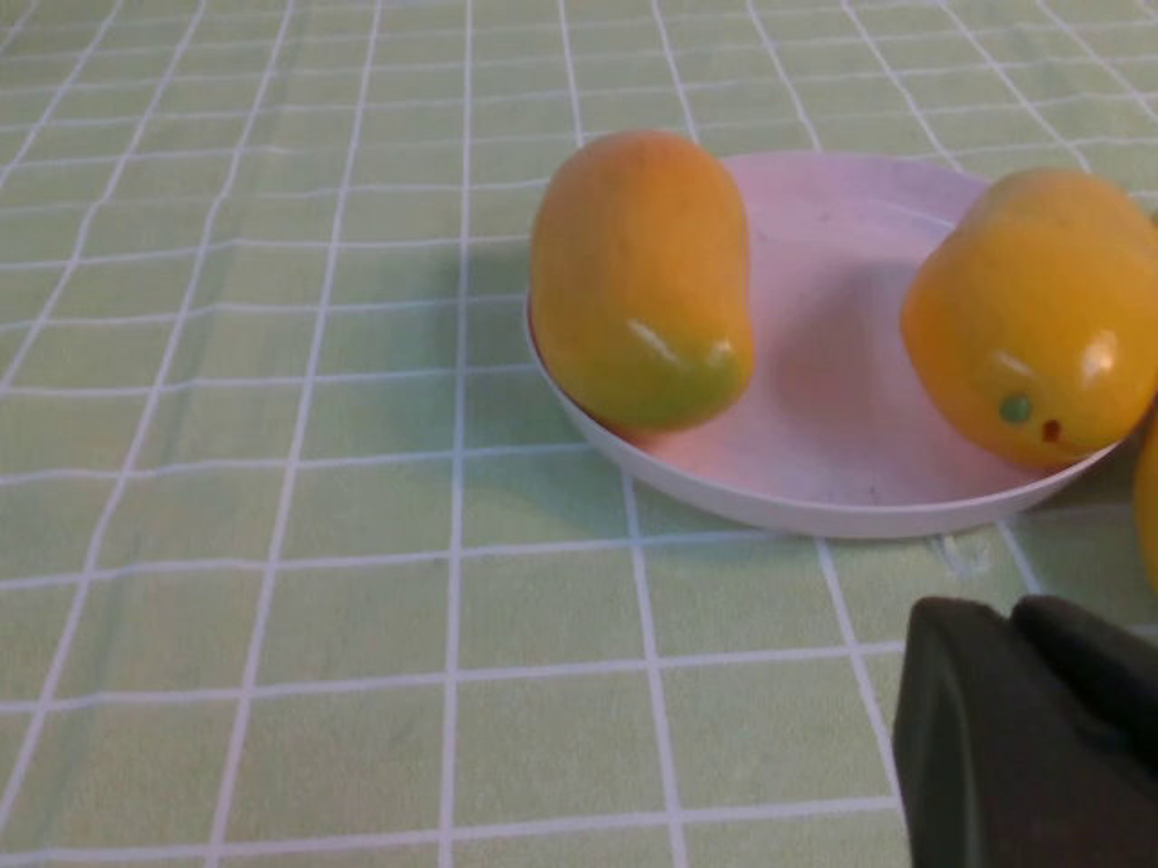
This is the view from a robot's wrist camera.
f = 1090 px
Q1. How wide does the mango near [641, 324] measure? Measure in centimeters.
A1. 6.1 centimeters

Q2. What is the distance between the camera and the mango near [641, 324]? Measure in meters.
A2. 0.277 meters

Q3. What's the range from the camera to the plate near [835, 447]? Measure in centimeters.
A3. 31.5 centimeters

